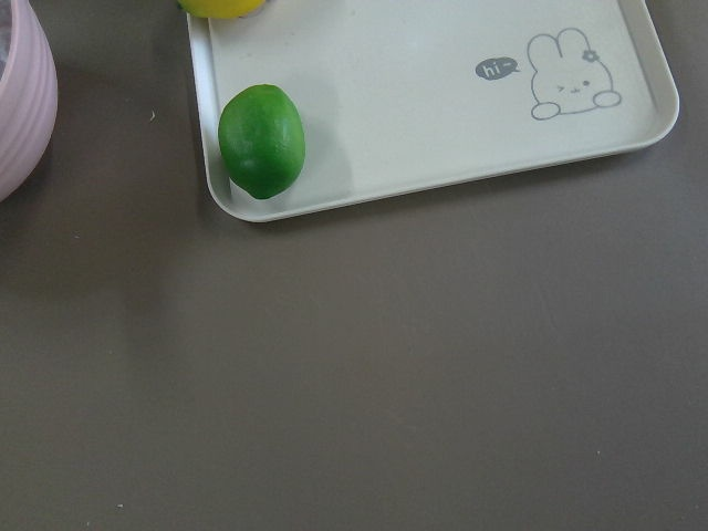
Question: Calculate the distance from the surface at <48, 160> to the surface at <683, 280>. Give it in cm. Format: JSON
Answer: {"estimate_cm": 42.7}

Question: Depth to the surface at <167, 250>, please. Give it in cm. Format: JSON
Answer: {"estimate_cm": 34.0}

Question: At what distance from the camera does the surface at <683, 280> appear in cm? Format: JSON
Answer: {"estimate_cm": 31.6}

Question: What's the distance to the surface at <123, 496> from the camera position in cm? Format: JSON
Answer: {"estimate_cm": 31.0}

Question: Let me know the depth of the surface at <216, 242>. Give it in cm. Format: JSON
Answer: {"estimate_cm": 33.9}

